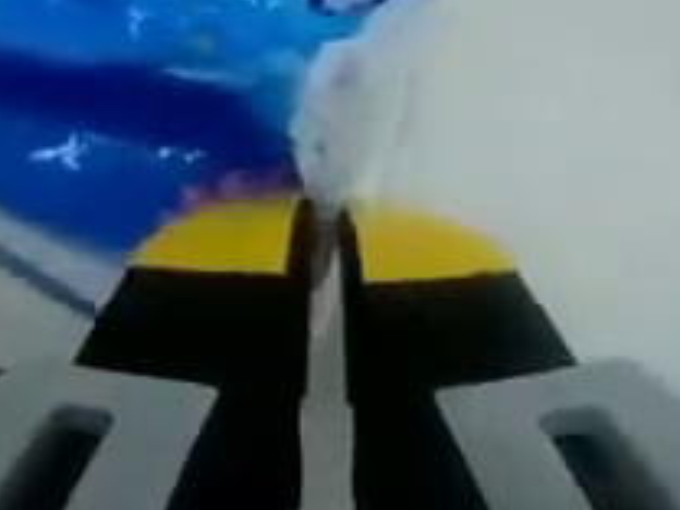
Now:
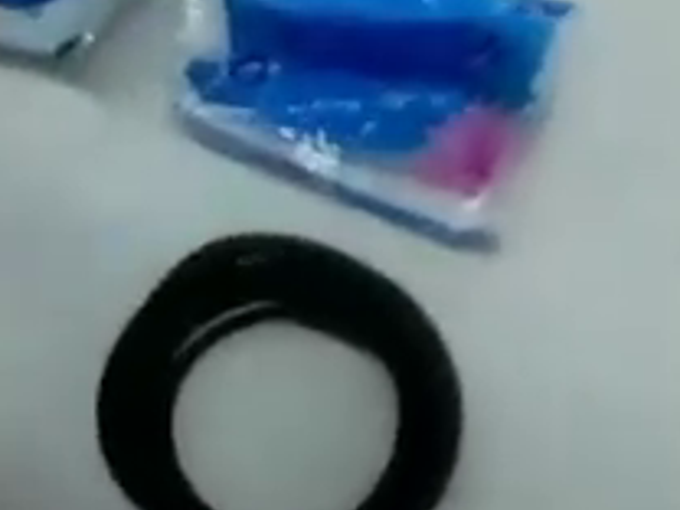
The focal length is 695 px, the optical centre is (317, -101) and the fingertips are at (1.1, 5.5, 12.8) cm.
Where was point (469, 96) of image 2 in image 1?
[214, 155]
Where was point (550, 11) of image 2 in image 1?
out of view
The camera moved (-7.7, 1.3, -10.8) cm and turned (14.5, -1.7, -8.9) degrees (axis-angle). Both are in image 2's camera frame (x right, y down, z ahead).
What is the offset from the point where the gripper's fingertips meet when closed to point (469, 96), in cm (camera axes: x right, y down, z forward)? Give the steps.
Match in image 1: (214, 155)
Lens distortion: significant, but it mostly cancels in the depth
With the camera's turn undone = (214, 155) rotated by (-14.5, 1.7, 8.9) degrees = (164, 356)
Shift in x = 164 - 469 = -305 px
Pixels from centre = 164 - 317 = -153 px
Depth = (focal length × move right - pixels from centre × move ahead) / shift = (695 × (-7.7) - (-153) × (-10.8)) / (-305) = (-5351.5 - 1652.4) / (-305) = -7003.9 / (-305) = 23.0 cm
Right of the camera ≈ 5.3 cm
Down from the camera ≈ 6.8 cm
From the fingertips = (right, down, depth) - fingertips = (5.3, 6.8, 23.0) - (1.1, 5.5, 12.8) = (4.2, 1.3, 10.2) cm
Would closing now pinch that exact spot? no
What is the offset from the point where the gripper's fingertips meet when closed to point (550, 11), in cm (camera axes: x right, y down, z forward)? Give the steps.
Match in image 1: out of view, so can't triangulate
Depth by eye ≈ 25.9 cm
Right of the camera ≈ 9.2 cm
Down from the camera ≈ 4.4 cm
From the fingertips = (right, down, depth) - fingertips = (9.2, 4.4, 25.9) - (1.1, 5.5, 12.8) = (8.1, -1.1, 13.1) cm
Would closing now pinch that exact spot? no
